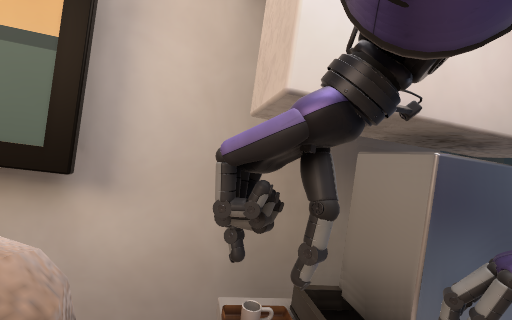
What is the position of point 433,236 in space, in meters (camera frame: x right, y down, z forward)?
(0.371, 0.160, 0.538)

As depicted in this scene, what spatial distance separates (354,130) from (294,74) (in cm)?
19.7

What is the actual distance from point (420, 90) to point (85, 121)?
98.7cm

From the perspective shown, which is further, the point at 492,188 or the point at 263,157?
the point at 492,188

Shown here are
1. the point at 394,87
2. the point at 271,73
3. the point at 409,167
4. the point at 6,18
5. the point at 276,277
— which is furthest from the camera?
the point at 276,277

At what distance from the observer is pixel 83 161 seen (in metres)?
0.89

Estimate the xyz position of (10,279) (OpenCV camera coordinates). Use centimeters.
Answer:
(-18.8, 9.2, 19.8)

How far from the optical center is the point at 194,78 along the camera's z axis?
37.94 inches

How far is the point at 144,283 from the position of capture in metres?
0.95

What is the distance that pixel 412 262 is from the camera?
0.56 meters

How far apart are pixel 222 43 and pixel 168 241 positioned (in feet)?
2.54

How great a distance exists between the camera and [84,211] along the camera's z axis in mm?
899

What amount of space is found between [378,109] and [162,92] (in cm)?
84.1

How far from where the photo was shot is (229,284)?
1018 millimetres

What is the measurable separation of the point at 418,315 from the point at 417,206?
224 millimetres

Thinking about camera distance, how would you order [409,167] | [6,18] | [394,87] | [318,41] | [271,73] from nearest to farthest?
[394,87] → [318,41] → [271,73] → [409,167] → [6,18]

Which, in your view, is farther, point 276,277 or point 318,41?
point 276,277

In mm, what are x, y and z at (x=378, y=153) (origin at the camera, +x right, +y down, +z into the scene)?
(337, -18, 709)

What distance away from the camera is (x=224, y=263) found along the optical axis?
1011 mm

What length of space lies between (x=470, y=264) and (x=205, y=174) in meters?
0.80

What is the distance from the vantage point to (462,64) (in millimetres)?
515

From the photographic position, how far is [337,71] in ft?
0.90

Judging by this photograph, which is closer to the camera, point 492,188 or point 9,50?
point 492,188
